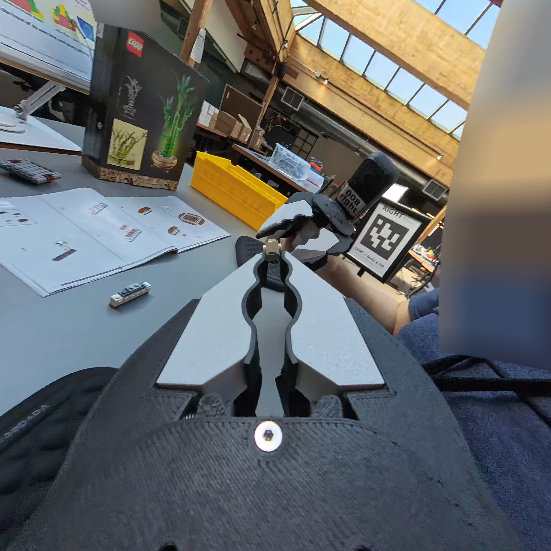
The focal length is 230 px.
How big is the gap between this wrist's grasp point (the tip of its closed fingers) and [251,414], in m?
0.180

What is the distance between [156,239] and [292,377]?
0.373 meters

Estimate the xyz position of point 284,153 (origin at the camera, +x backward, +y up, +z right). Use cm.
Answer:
(-209.9, 110.9, 7.9)

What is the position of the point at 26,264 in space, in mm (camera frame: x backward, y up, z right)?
(-243, 12, -262)

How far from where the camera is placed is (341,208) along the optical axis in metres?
0.331

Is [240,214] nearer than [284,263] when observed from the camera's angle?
No

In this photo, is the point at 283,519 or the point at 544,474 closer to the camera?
the point at 283,519

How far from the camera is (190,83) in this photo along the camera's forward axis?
0.483 meters

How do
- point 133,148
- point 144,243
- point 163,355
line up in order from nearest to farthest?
point 163,355 < point 144,243 < point 133,148

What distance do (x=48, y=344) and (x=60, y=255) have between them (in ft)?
0.420

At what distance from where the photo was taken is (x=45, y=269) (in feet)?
0.819

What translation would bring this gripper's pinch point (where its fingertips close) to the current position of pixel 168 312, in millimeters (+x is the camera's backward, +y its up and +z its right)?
(-136, -60, -134)

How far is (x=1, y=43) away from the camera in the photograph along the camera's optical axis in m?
0.329

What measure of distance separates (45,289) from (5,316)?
41 mm

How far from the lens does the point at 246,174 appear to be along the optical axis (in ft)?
2.769

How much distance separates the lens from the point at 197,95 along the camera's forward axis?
51.0 centimetres

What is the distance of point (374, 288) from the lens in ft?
1.403

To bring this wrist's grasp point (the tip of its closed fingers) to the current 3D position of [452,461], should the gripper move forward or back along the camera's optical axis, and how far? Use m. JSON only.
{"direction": "back", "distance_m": 0.103}

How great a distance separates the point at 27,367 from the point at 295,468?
0.239 meters

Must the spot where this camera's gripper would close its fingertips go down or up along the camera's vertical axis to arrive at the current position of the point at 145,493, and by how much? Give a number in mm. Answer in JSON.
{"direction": "down", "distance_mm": 55}

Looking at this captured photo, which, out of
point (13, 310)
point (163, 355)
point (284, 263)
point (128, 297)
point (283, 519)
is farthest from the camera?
point (128, 297)

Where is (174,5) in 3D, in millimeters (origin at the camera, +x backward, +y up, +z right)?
(-4647, 5425, -2022)

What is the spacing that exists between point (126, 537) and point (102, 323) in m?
0.249

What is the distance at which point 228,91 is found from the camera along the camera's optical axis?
4.531m

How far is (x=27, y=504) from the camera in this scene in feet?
0.396

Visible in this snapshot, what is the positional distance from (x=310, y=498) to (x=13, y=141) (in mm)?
650

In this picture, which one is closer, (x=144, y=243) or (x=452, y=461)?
(x=452, y=461)
